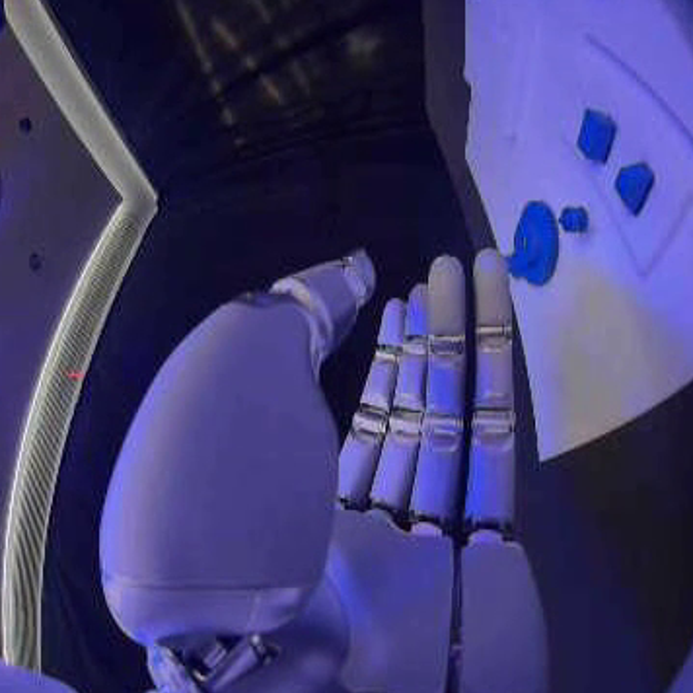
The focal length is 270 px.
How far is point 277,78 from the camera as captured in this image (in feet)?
3.087

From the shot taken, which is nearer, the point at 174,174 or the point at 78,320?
the point at 78,320

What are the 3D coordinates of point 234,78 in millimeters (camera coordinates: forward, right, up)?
(939, -489, 1021)

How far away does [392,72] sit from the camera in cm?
87.2

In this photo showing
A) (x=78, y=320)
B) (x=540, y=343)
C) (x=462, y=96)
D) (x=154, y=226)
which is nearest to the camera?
(x=540, y=343)

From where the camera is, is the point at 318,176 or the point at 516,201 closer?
the point at 516,201

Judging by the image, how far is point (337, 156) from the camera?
1.043 m

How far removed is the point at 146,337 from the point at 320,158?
959 mm

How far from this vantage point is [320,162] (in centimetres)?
105.2

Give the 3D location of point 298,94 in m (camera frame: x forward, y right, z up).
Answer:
(0.983, -0.186, 0.910)

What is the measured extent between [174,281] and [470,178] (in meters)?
1.097

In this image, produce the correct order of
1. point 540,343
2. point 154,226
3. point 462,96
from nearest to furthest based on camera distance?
1. point 540,343
2. point 462,96
3. point 154,226

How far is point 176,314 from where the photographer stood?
88.4 cm

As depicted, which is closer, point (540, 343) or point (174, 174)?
point (540, 343)

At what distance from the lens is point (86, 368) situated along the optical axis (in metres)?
0.871

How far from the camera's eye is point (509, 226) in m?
0.264

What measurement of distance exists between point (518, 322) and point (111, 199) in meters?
1.876

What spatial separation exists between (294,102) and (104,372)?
1.317m

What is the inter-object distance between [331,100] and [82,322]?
4.761 feet

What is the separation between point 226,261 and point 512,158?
0.948m

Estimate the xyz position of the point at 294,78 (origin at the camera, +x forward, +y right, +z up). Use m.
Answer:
(0.937, -0.196, 0.950)

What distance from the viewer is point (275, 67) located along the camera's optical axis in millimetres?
904

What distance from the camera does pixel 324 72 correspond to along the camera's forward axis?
2.991ft
